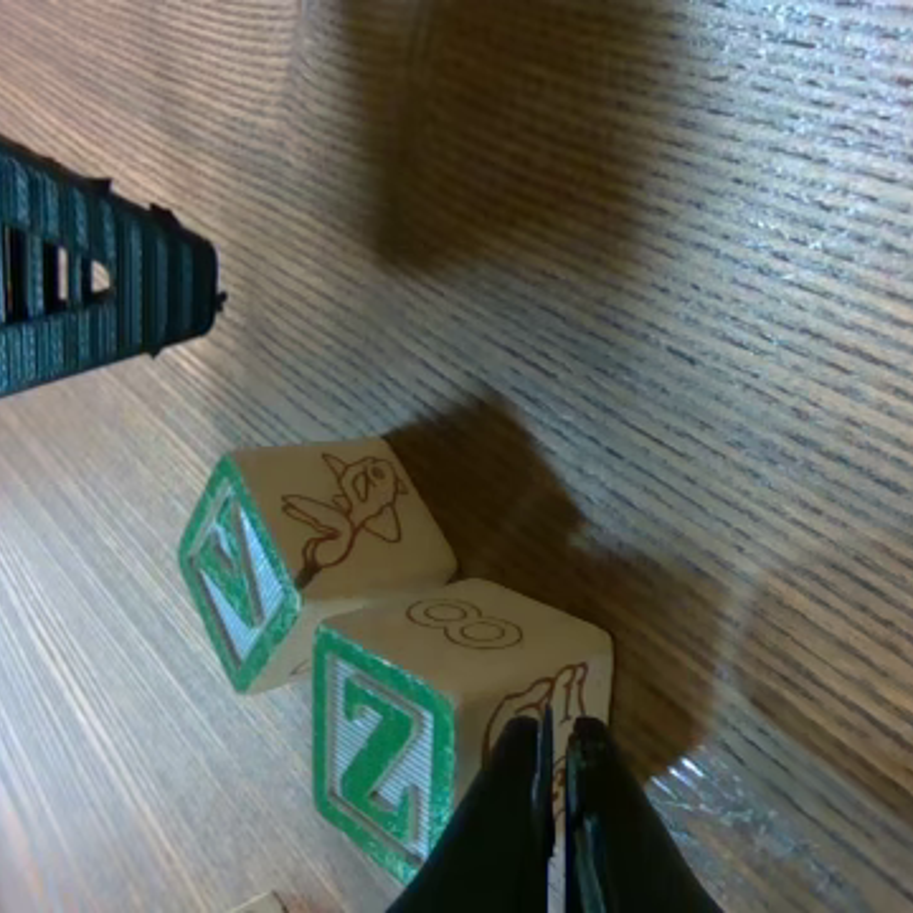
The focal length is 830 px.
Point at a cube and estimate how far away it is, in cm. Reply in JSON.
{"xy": [315, 541], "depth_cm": 12.4}
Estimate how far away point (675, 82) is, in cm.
10.2
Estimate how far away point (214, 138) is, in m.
0.176
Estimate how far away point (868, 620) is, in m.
0.093
